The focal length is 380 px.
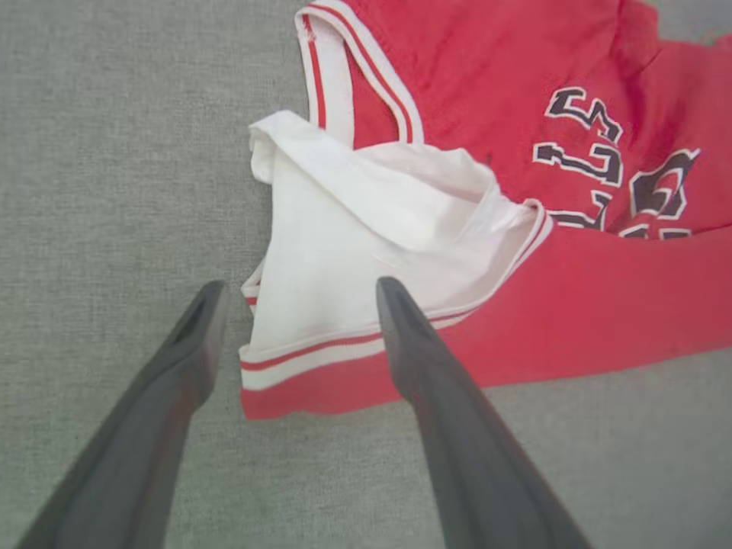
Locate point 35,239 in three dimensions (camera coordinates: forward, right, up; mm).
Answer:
(138, -137, 14)

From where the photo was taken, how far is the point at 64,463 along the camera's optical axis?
13.3cm

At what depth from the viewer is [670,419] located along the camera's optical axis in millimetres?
248

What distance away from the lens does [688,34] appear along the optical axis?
318 millimetres

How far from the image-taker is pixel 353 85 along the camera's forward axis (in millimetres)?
194

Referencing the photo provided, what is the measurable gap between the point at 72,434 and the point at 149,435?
116 mm

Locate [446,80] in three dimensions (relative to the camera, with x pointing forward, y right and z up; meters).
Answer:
(0.210, 0.044, 0.108)

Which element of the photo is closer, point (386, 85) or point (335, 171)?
point (335, 171)

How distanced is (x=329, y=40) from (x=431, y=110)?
0.067 meters

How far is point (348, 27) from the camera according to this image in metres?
0.192

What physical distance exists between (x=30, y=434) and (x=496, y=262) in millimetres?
209

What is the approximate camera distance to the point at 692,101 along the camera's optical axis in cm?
26.6

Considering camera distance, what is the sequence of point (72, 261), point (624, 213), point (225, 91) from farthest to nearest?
point (624, 213), point (225, 91), point (72, 261)

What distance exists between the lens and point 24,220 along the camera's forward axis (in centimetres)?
13.7

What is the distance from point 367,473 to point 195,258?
0.412ft

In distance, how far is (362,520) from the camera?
0.575 feet

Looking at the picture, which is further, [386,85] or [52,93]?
[386,85]

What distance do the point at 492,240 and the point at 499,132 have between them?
2.80 inches

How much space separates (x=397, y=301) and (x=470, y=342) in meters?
0.104

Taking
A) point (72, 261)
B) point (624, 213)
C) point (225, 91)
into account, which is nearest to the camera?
point (72, 261)

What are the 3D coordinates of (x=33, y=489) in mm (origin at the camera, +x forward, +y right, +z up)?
(128, -128, -84)

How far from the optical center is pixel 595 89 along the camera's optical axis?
24.6 centimetres
